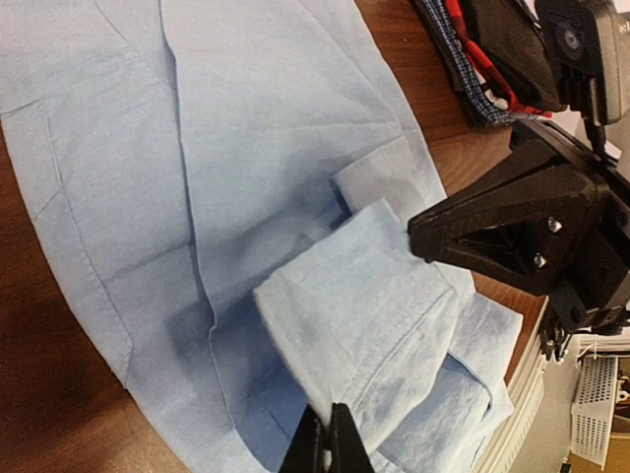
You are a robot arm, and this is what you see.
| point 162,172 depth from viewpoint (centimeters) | 12.8 |
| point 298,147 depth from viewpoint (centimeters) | 17.2 |
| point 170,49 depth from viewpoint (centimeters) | 12.9 |
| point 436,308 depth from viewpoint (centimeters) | 13.7 |
